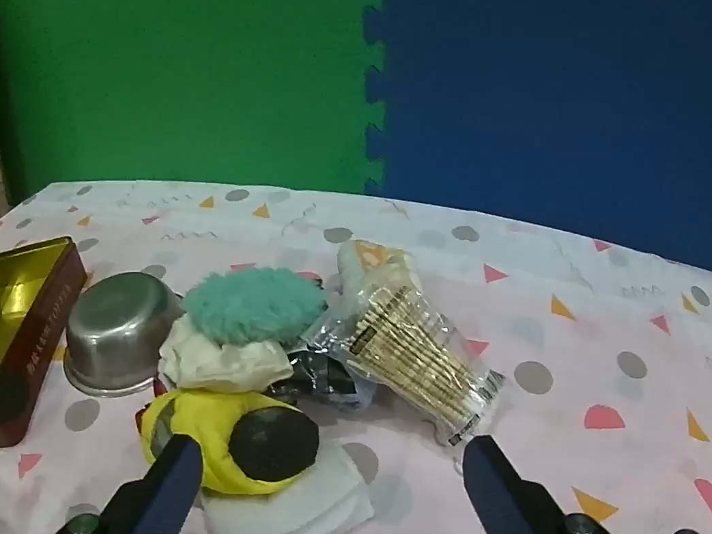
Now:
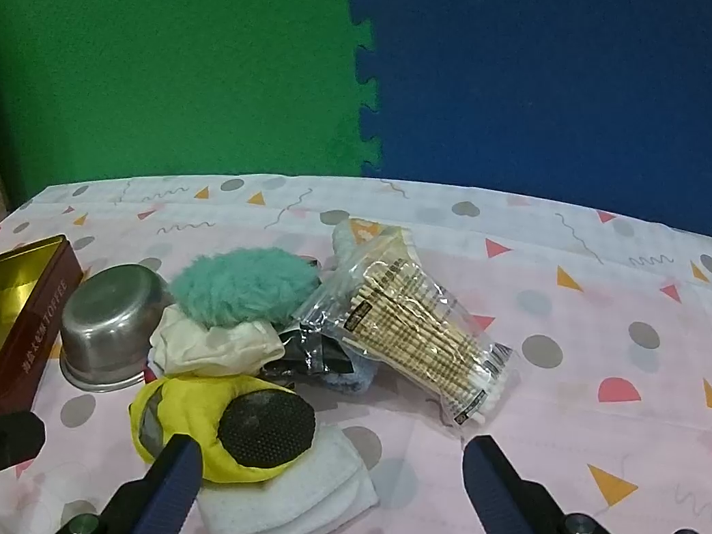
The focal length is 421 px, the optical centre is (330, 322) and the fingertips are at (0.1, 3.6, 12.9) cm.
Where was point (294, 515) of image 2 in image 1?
[296, 526]
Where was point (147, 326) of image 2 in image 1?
[155, 337]
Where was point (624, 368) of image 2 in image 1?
[611, 396]
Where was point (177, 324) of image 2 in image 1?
[189, 339]
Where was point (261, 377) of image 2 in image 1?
[268, 395]
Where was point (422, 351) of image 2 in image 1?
[421, 376]
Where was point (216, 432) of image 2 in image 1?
[226, 446]
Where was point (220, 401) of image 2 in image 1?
[230, 417]
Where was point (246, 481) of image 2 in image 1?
[252, 492]
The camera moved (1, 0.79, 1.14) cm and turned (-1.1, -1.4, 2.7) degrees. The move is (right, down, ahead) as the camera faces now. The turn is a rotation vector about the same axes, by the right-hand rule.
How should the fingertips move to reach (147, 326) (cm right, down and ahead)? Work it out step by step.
Same point in image 1: (155, 337)
Lens distortion: small
Corrected for the turn = (155, 337) rotated by (1.1, 1.4, -2.7) degrees = (168, 337)
Disparity in x = 168 − 147 = 21 px
Pixels from centre = 168 − 330 = -162 px
Depth = (focal length × move right − pixels from centre × move ahead) ÷ disparity = (421 × 1 − (-162) × 1.14) ÷ 21 = (421 − (-184.68)) ÷ 21 = 605.68 ÷ 21 = 28.8 cm
Right of the camera ≈ -13.4 cm
Down from the camera ≈ 0.3 cm
Offset = (right, down, depth) − fingertips = (-13.4, 0.3, 28.8) − (0.1, 3.6, 12.9) = (-13.5, -3.3, 15.9) cm
If I closed now, would that point be between the fingertips? no
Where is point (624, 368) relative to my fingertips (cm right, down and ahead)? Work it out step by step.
Same point in image 1: (611, 396)
Lens distortion: too large to triangulate
Depth by eye ≈ 25.2 cm
Right of the camera ≈ 21.7 cm
Down from the camera ≈ 3.3 cm
Offset = (right, down, depth) − fingertips = (21.7, 3.3, 25.2) − (0.1, 3.6, 12.9) = (21.6, -0.3, 12.3) cm
If I closed now, would that point be between the fingertips? no
